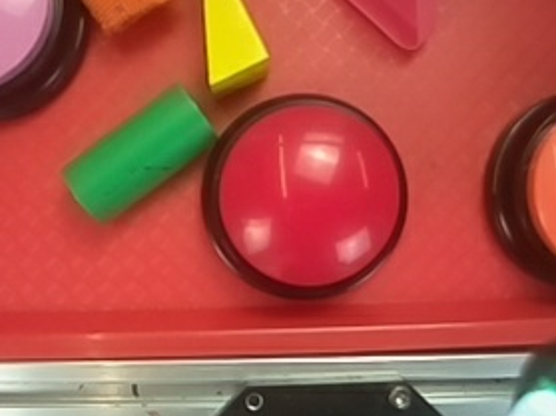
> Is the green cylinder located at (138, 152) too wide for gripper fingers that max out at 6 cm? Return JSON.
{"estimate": false}
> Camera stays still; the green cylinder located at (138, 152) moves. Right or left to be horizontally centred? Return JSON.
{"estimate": "right"}
